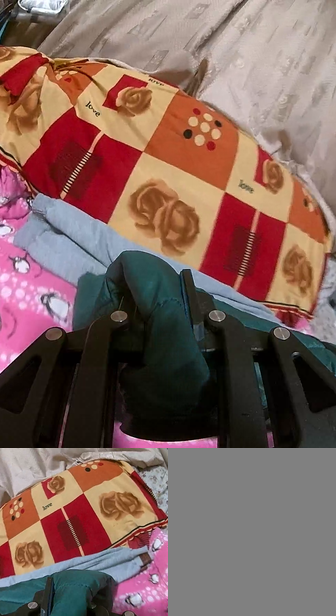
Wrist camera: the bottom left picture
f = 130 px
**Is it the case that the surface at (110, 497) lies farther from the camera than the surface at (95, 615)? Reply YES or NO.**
YES

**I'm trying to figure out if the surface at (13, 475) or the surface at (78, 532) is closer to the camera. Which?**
the surface at (78, 532)

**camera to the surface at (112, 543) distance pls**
52.2 centimeters

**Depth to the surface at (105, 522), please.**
54.2 centimeters

